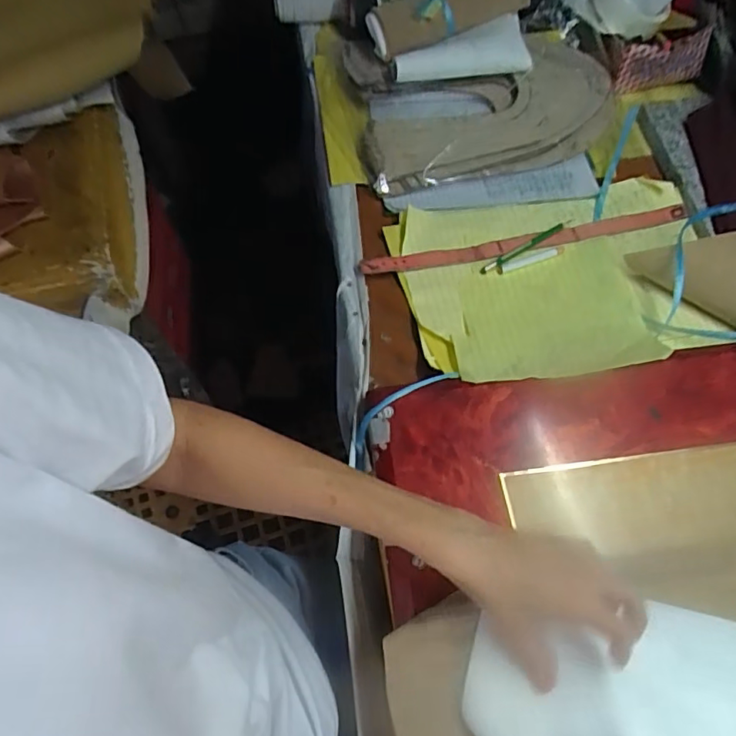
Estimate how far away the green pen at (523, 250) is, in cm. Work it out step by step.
Opposite edges: (481, 273), (564, 226)
True span parallel to the image plane ≈ 10.6 cm
Span in pixels = sqrt((564 - 481)^2 + (273 - 226)^2) = 95 px
Focal length ≈ 550 px
Distance from the camera = focal length * true span / span in pixels = 550 * 10.6 / 95 = 61.4 cm
